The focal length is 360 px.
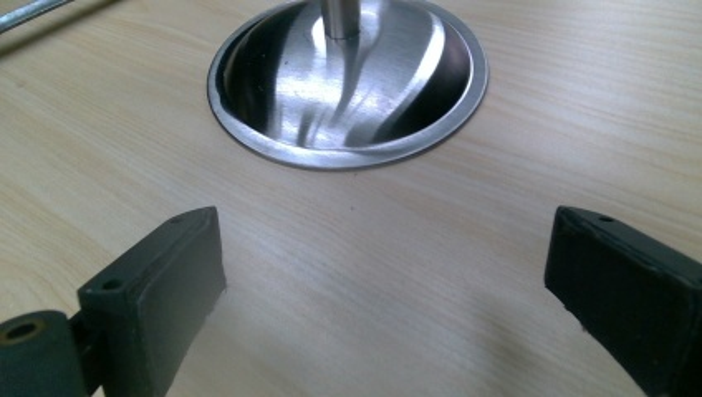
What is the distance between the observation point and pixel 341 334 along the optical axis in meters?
0.115

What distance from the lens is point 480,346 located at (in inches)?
4.35

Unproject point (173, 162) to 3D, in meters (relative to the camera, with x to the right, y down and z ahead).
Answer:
(-0.080, -0.016, 0.161)

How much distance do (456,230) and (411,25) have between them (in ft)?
0.390

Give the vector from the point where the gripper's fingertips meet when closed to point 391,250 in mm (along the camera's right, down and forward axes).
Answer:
(6, 12, 18)

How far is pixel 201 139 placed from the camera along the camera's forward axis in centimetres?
16.8

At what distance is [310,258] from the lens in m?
0.131

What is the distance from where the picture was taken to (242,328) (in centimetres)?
11.8

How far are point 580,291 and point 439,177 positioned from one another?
0.242 feet

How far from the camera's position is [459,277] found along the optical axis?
12.3 centimetres

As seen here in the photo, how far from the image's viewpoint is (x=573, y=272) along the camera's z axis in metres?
0.083

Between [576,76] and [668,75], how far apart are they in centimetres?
4.2

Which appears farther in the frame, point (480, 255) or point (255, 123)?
point (255, 123)

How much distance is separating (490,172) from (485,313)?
0.192 ft

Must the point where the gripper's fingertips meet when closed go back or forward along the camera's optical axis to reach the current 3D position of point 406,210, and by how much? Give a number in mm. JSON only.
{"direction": "forward", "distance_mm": 27}

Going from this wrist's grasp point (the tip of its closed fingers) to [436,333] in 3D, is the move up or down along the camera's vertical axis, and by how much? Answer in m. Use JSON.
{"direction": "down", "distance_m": 0.036}

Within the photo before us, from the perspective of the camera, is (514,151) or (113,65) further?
(113,65)

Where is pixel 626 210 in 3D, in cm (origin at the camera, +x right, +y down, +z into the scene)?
(10.3, 0.5, 13.3)

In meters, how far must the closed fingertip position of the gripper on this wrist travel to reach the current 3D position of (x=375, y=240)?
0.023

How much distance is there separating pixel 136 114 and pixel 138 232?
0.237ft

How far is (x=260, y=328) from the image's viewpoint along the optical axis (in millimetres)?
118

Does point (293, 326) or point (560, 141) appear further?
point (560, 141)

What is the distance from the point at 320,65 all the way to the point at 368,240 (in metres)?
0.093

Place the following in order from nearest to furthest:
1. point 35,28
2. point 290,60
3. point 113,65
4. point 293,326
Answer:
point 293,326 → point 290,60 → point 113,65 → point 35,28

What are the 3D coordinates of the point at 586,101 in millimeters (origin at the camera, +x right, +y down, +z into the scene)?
(110, -45, 166)

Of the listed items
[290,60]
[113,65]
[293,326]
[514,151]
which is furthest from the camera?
[113,65]

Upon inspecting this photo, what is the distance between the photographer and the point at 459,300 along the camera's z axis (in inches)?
4.68
